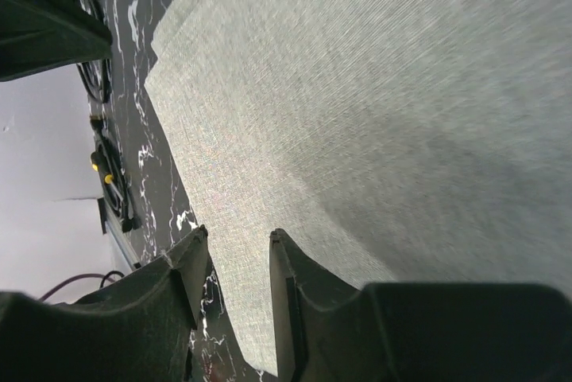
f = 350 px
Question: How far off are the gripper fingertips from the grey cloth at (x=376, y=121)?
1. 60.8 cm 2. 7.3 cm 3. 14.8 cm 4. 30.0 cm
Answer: 2

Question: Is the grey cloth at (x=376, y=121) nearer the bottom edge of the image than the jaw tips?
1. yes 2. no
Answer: 2

